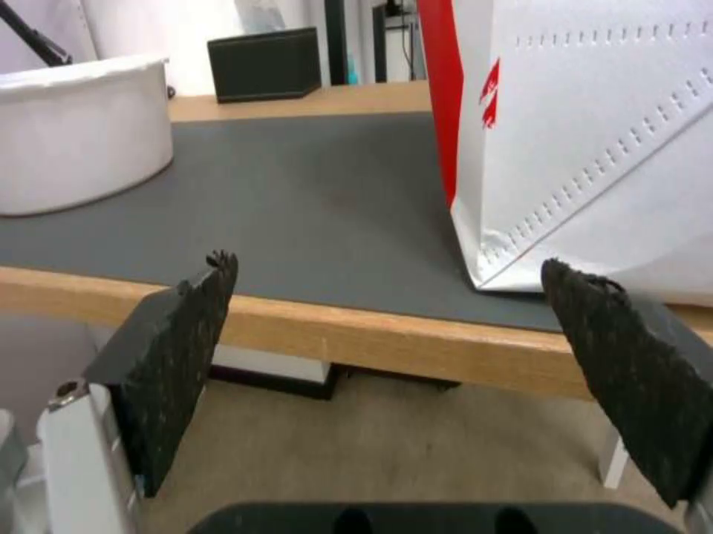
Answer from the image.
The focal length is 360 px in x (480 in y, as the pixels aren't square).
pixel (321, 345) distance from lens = 9.2 in
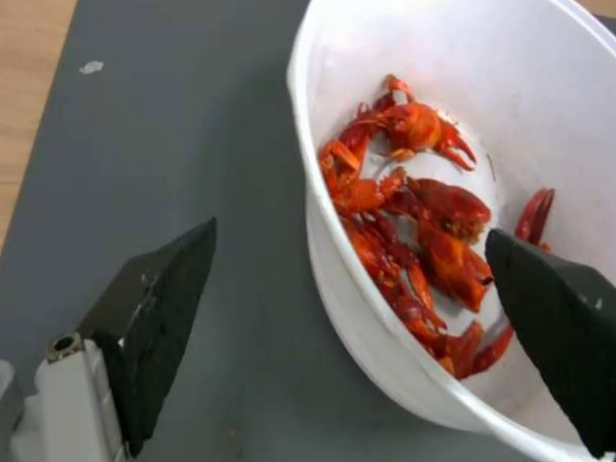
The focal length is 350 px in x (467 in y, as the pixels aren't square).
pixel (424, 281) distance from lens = 8.3 in
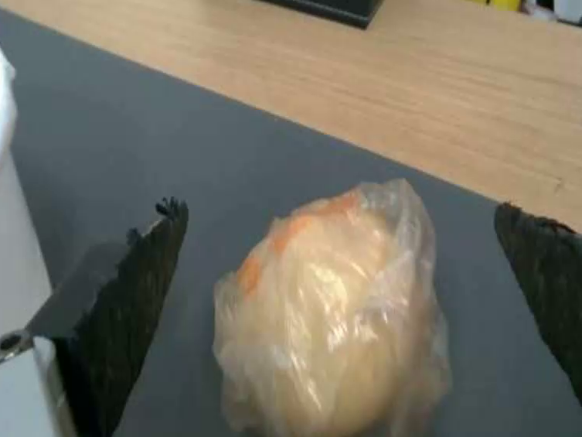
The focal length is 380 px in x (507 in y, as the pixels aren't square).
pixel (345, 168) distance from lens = 9.3 in
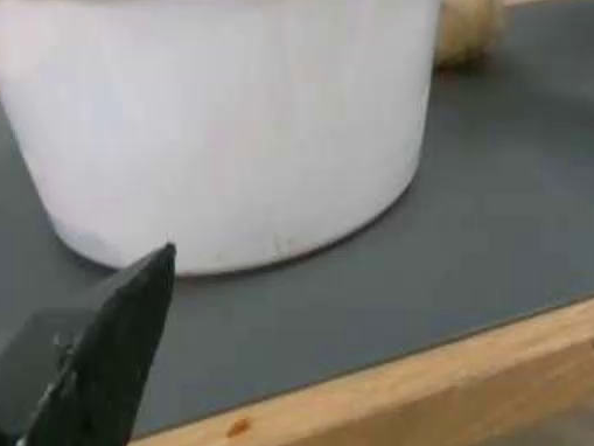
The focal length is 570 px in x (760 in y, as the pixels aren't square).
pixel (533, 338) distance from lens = 7.2 in
